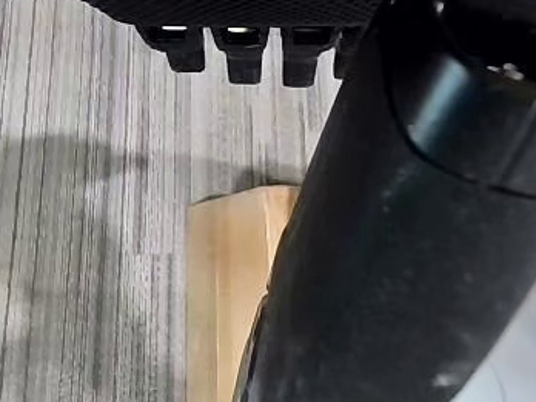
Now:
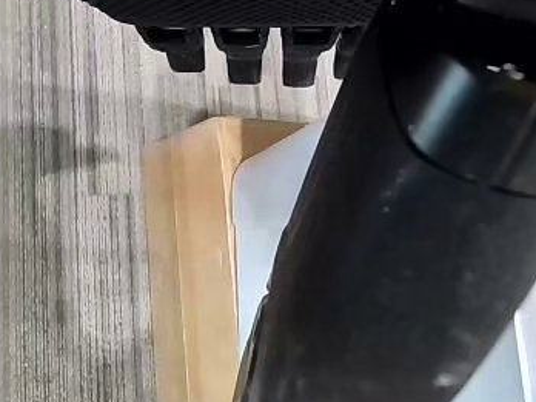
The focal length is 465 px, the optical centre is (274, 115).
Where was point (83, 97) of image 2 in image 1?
[134, 155]
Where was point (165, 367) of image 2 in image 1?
out of view
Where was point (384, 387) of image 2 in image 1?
on the gripper
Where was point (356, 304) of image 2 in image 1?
on the gripper
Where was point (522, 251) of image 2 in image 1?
on the gripper
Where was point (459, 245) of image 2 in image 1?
on the gripper
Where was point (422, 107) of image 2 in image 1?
on the gripper
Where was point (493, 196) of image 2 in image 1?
on the gripper
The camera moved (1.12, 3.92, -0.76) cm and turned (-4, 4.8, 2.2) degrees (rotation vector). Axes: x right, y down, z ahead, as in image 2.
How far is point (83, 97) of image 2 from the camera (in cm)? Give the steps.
In image 1: (134, 155)
Lens distortion: small
With the camera's turn undone = (134, 155) rotated by (4, -4.8, -2.2) degrees = (92, 129)
Disparity in y = 129 − 97 = 32 px
Pixels from centre = 129 − 115 = 14 px
Depth = (focal length × move down − pixels from centre × move ahead) ÷ disparity = (465 × 3.92 − 14 × (-0.76)) ÷ 32 = (1822.8 − (-10.64)) ÷ 32 = 1833.44 ÷ 32 = 57.3 cm
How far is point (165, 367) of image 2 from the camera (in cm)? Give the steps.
In image 1: out of view, so can't triangulate
Estimated depth ≈ 55.0 cm
